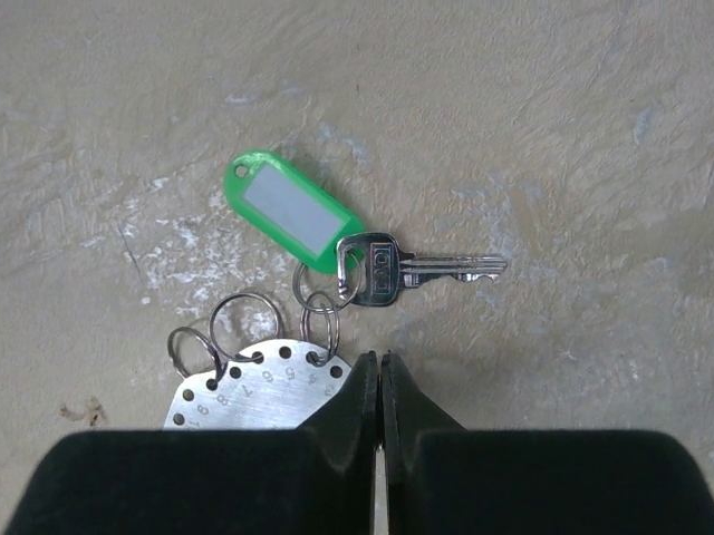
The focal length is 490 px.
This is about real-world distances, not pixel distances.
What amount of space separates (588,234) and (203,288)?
0.13 meters

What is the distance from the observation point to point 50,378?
0.18 meters

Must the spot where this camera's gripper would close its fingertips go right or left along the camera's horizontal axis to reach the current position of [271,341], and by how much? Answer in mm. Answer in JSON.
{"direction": "left", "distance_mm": 35}

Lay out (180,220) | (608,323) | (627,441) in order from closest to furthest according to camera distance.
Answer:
(627,441) → (608,323) → (180,220)

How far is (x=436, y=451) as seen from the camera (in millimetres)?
35

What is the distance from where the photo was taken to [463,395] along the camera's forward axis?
0.16 meters

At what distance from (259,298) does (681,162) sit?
142 mm

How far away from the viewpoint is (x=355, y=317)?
0.533ft

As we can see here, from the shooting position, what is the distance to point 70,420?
0.18 metres

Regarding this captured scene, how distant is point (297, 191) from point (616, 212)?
0.10 m

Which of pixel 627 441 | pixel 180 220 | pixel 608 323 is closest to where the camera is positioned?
pixel 627 441

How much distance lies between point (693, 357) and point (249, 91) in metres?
0.17

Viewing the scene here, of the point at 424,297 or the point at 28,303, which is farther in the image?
the point at 28,303

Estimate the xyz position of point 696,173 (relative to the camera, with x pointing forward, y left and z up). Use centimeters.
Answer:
(14.3, -10.5, 2.9)

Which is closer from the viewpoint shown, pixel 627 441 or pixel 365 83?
pixel 627 441

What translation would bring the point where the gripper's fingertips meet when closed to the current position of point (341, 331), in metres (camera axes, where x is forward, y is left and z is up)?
(0.018, 0.012, 0.016)

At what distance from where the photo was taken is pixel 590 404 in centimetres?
15.1

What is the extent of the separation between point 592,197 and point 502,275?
0.123ft

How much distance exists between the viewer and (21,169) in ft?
0.59

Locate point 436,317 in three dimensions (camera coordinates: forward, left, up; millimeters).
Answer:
(158, -26, -16)

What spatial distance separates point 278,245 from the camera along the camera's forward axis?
0.17m

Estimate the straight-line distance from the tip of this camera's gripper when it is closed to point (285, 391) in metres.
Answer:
0.04

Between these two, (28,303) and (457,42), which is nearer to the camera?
(457,42)

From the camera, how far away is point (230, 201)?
0.504ft

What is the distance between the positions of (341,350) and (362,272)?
0.03 metres

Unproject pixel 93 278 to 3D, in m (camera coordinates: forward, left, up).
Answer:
(0.177, 0.093, -0.004)

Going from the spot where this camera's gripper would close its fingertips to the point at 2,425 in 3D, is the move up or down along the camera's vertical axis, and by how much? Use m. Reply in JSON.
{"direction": "down", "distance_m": 0.021}
